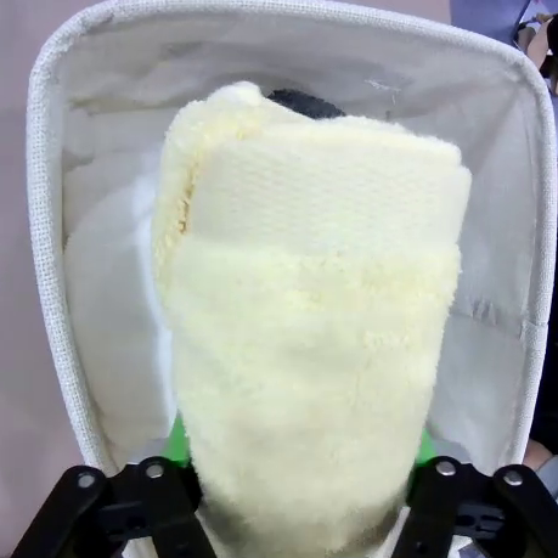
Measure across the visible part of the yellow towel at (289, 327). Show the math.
Physical span ≈ 6.3 cm
Edge pixels: (163, 309), (440, 349)
Apparent span = √((440 − 163)² + (349 − 309)²) = 280 px
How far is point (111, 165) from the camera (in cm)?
22.9
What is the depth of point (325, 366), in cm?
8.8
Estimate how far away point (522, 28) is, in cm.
121.3
